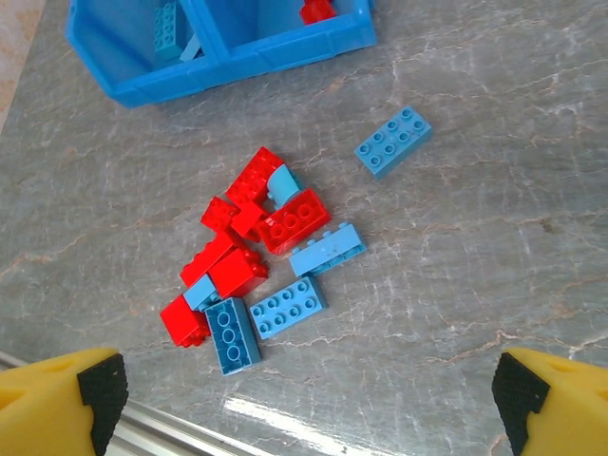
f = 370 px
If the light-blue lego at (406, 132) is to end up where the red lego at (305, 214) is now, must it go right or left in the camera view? left
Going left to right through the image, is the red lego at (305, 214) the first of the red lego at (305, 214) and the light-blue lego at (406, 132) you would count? yes
